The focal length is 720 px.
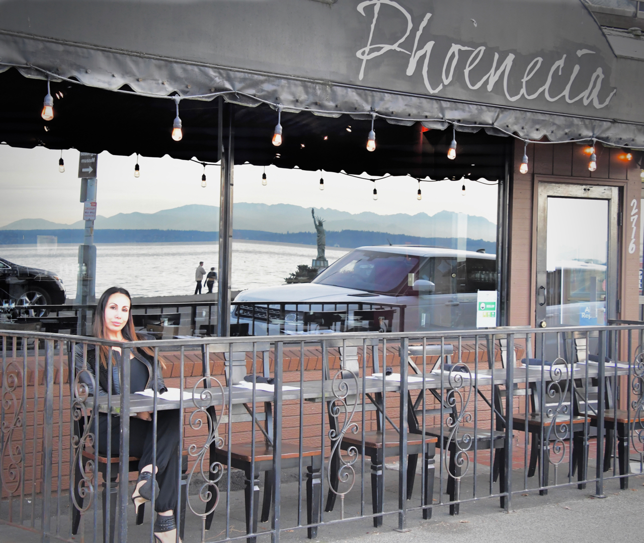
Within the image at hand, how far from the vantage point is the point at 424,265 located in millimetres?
8203

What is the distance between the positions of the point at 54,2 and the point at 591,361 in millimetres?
5503

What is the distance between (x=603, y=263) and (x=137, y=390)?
6002 millimetres

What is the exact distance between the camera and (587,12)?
7.02 m

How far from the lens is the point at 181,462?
13.4 feet

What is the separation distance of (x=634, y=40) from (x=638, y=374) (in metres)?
4.04

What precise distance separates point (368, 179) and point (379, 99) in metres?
2.51

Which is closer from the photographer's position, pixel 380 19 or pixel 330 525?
pixel 330 525

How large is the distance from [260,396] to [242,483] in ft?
6.05

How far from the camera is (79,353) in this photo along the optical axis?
13.6ft

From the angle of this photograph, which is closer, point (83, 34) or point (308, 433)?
point (83, 34)

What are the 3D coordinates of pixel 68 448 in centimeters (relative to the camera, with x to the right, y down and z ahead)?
(-192, 134, 548)

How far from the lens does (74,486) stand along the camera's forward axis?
13.4 ft

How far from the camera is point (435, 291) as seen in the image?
815 centimetres

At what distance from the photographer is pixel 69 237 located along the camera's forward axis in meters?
11.2

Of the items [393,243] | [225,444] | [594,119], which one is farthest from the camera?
[393,243]

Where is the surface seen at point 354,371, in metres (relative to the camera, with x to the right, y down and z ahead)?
(0.23, 0.69, 4.98)

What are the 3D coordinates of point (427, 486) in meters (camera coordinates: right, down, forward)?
(0.68, 1.39, 4.70)

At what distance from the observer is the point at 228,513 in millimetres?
3889

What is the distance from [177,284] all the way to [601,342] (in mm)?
6207

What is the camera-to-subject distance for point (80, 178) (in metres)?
10.6

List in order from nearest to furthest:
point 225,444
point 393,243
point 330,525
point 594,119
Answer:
point 330,525
point 225,444
point 594,119
point 393,243

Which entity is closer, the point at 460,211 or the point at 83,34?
the point at 83,34
